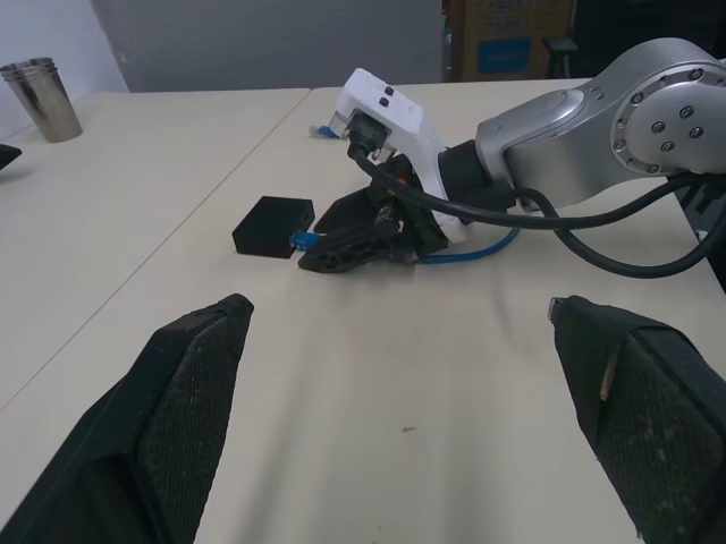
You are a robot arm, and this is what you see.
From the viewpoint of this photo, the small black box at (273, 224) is 34.4cm away.
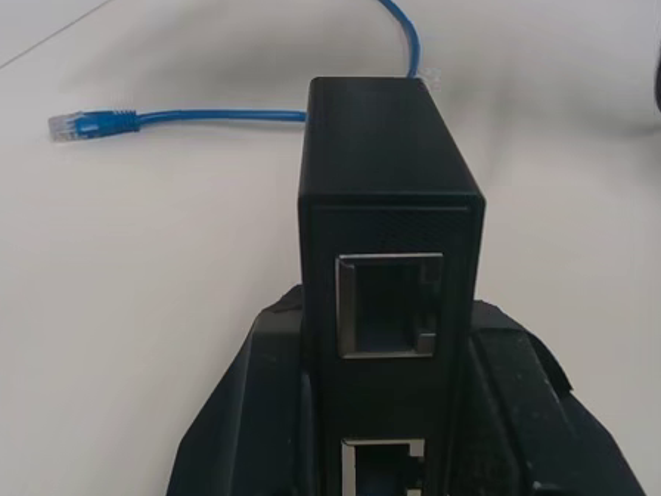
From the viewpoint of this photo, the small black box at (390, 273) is 6.7cm away.
